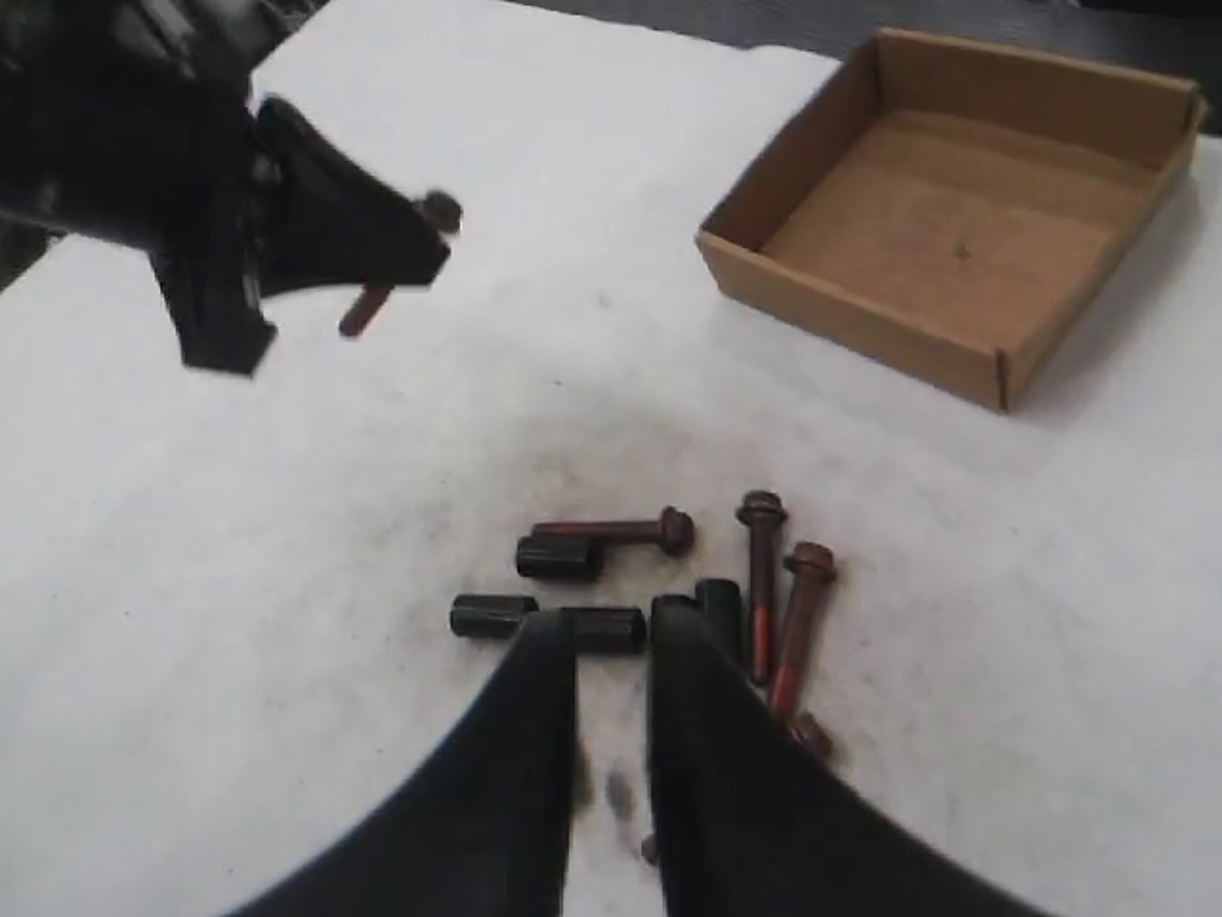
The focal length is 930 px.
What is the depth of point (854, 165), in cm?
47.7
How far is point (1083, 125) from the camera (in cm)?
42.5
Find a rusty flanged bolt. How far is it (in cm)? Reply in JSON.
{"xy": [673, 533], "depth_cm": 37.7}
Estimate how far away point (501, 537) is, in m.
0.42
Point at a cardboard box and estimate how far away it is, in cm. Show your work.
Position in the image: (948, 201)
Endpoints: (840, 340), (1047, 54)
Size in pixels = √((1047 - 840)² + (340 - 54)²) = 353 px
Actual size ≈ 15.9 cm
Distance = focal length · actual size / size in pixels = 930 · 15.9 / 353 = 41.9 cm
